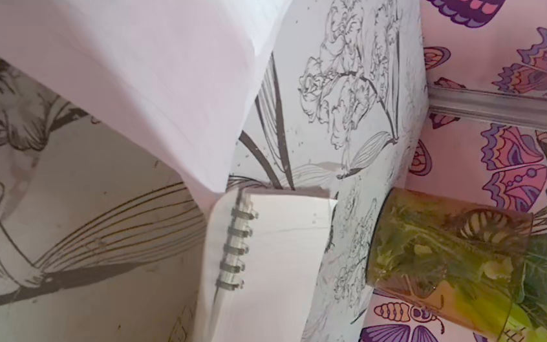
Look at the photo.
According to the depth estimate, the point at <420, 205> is 64.4 centimeters from the camera.
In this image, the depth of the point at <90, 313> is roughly 16.3 centimeters.
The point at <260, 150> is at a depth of 26.5 centimeters.
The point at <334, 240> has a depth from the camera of 46.0 centimeters.
